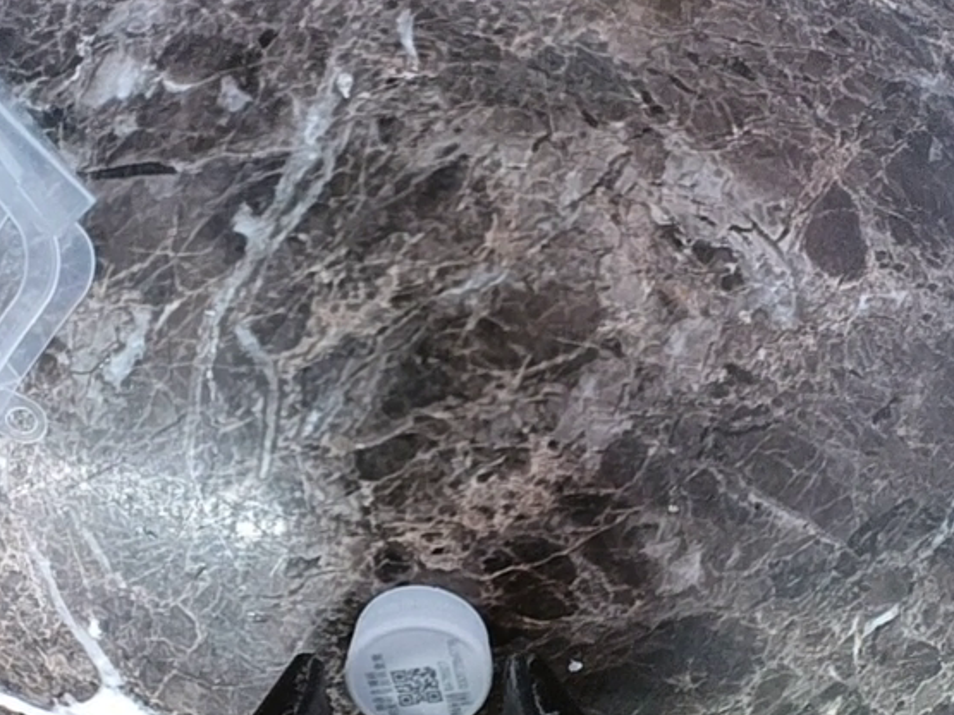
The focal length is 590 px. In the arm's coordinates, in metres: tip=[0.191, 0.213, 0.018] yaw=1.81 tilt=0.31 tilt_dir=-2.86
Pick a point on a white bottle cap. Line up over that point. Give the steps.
White bottle cap: pixel (418, 672)
Spot straight below the gripper: (417, 679)
Gap right in the picture ≈ 0.001 m
Gap up in the picture ≈ 0.004 m
Picture right, in the arm's axes = (cos(yaw), sin(yaw)) = (cos(1.81), sin(1.81)) = (-0.237, 0.972)
Picture up, in the arm's axes = (-sin(yaw), cos(yaw)) = (-0.972, -0.237)
Move = gap right * picture right + gap up * picture up = 0.001 * (-0.237, 0.972) + 0.004 * (-0.972, -0.237) = (-0.004, 0.000) m
New position = tip + move = (0.191, 0.213) + (-0.004, 0.000) = (0.187, 0.213) m
Distance to move = sqrt((-0.004)^2 + 0.000^2) = 0.004 m
Lined up before the move (within 0.02 m)? 0.004 < 0.02, so yes
